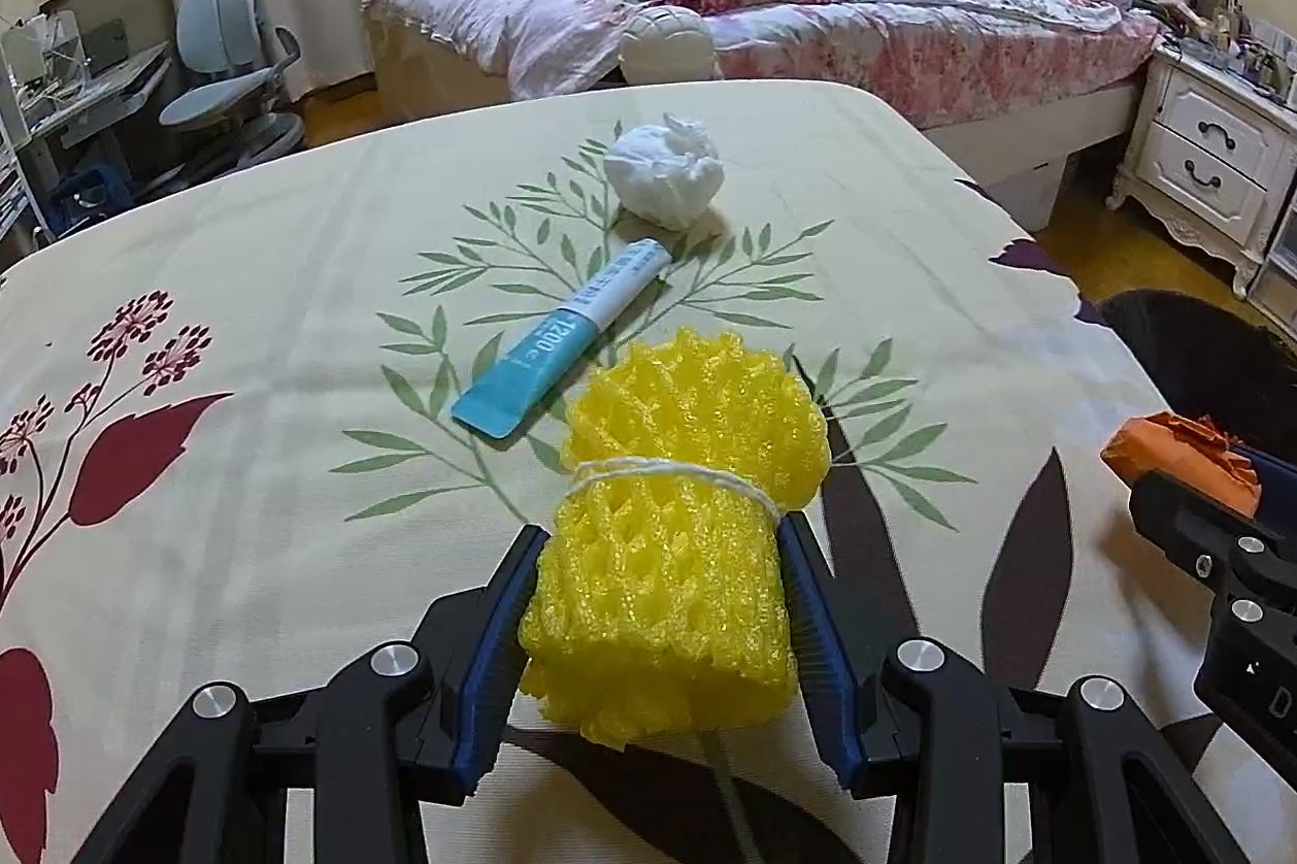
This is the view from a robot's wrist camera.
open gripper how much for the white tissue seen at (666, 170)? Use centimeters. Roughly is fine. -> 4 cm
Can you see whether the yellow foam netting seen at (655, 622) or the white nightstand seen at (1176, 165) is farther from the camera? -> the white nightstand
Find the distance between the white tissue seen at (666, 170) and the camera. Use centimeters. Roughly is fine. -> 23 cm
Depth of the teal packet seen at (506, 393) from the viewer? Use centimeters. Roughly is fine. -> 19 cm
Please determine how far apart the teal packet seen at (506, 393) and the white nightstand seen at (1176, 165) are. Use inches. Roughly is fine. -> 77 in
